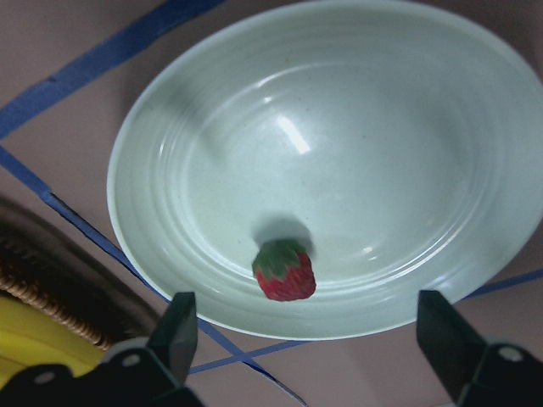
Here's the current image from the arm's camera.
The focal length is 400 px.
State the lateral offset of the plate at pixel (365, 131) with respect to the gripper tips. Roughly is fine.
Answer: 1 inch right
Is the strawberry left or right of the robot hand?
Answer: left
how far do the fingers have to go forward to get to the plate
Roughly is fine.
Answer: 1 inch
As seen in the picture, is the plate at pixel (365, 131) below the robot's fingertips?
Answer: no
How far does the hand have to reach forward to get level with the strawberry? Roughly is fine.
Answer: 2 inches
